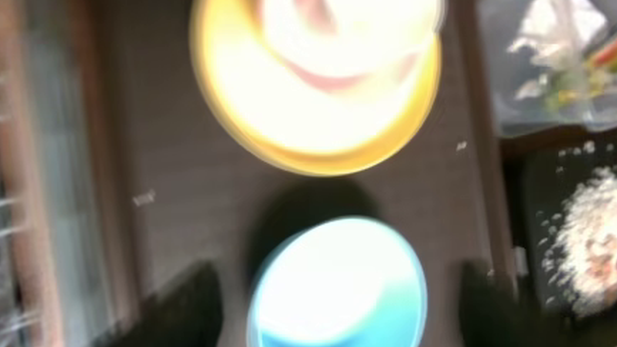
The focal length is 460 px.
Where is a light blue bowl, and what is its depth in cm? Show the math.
Position in the image: (338, 309)
Opposite edges: (254, 295), (426, 295)
Apparent size = 426 - 254 = 172 px
Actual size ≈ 11.7 cm
Distance = focal length * actual size / apparent size = 460 * 11.7 / 172 = 31.3 cm
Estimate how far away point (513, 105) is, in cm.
41.3
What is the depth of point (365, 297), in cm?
34.3
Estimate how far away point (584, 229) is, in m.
0.45
